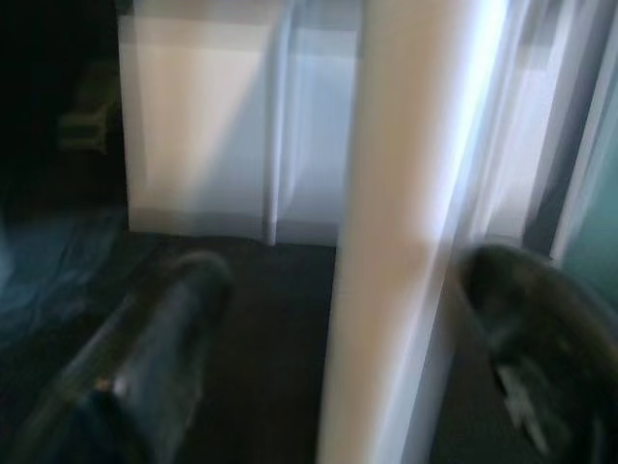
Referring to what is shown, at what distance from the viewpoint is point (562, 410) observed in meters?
0.065

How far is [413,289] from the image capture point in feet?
0.299

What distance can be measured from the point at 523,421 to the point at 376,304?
0.037m

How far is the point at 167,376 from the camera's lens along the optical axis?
0.067 meters

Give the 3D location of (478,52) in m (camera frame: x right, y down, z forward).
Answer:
(0.035, -0.035, 0.079)

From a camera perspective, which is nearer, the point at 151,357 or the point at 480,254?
the point at 151,357

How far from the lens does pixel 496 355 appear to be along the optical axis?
0.273 feet

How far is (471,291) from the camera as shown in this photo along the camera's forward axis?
9.4 cm

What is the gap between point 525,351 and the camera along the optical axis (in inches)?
2.86

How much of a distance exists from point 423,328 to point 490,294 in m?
0.019

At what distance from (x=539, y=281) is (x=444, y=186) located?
26mm

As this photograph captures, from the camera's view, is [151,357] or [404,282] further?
[404,282]

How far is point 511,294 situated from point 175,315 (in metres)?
0.065

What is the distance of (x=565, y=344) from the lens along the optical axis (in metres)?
0.063

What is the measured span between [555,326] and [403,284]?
0.032 meters

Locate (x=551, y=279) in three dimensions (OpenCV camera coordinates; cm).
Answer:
(4.4, 1.0, 7.1)

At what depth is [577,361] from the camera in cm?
6.1

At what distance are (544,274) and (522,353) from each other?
0.051ft

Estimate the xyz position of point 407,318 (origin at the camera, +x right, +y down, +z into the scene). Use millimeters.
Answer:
(24, 22, 94)

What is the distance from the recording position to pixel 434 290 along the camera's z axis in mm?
93
